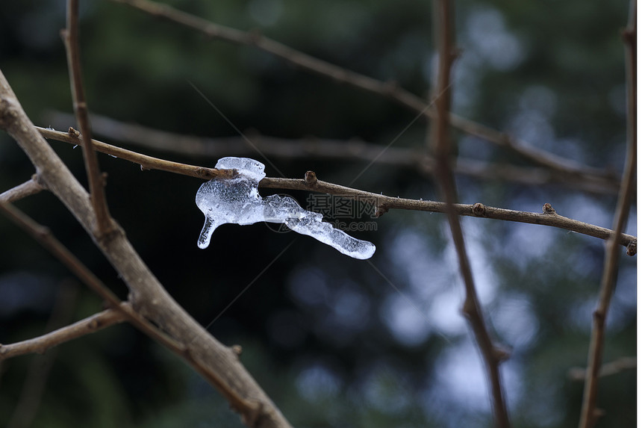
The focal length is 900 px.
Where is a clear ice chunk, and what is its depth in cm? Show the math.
Pixel: (266, 210)
Opposite edges: (201, 186), (375, 249)
Span in pixels = √((375 - 201)² + (249 - 186)²) = 185 px
True span ≈ 7.4 cm
Depth = focal length × true span / span in pixels = 900 × 7.4 / 185 = 36.0 cm
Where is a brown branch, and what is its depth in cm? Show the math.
Pixel: (354, 194)
Opposite edges: (36, 127), (637, 239)
Span in pixels = √((637 - 36)² + (239 - 127)²) = 611 px
True span ≈ 19.4 cm
Depth = focal length × true span / span in pixels = 900 × 19.4 / 611 = 28.6 cm
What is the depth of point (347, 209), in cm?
42.3
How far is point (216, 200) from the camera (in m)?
0.348
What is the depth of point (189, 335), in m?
0.318
